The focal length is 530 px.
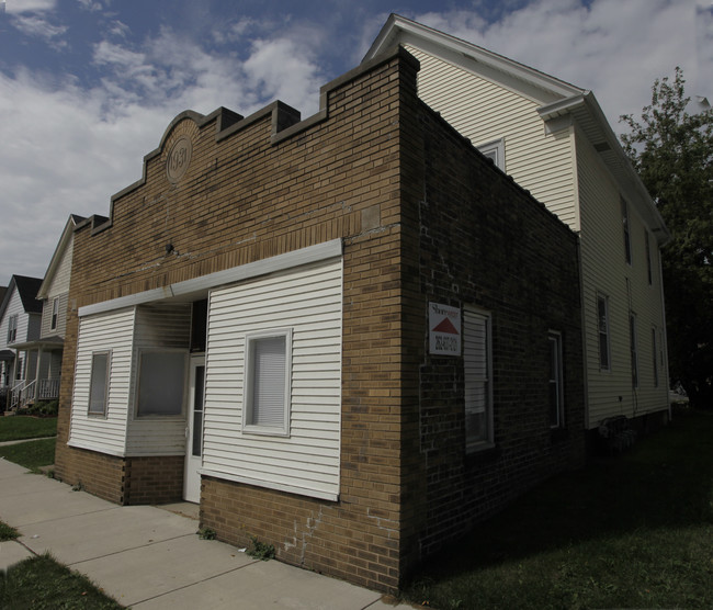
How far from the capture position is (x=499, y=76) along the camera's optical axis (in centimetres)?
1209

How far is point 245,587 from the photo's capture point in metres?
4.76

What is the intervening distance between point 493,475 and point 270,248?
147 inches

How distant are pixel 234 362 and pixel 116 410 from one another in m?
3.16

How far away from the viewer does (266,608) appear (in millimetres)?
4320

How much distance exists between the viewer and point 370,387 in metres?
4.93

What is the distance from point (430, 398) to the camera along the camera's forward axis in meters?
5.16

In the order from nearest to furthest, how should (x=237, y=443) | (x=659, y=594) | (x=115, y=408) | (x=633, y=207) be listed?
(x=659, y=594), (x=237, y=443), (x=115, y=408), (x=633, y=207)

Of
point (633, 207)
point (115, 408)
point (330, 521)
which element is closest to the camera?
point (330, 521)

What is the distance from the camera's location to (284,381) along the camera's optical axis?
589cm

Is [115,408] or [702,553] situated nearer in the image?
[702,553]

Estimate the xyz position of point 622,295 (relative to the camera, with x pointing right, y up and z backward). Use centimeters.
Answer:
(660, 23, -1322)

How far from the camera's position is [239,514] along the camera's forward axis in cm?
604

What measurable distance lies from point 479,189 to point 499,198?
654 mm

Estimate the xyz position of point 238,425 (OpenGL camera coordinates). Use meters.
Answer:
(-1.39, -1.42, -6.29)

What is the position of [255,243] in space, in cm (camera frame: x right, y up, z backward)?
(-122, 74, -640)

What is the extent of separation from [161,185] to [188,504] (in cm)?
493

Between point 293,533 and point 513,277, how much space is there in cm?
430

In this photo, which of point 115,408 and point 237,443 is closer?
point 237,443

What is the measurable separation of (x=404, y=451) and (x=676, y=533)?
3213 mm

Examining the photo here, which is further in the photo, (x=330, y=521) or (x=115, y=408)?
(x=115, y=408)

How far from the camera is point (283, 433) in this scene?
5645 mm

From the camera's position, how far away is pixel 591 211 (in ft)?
36.9
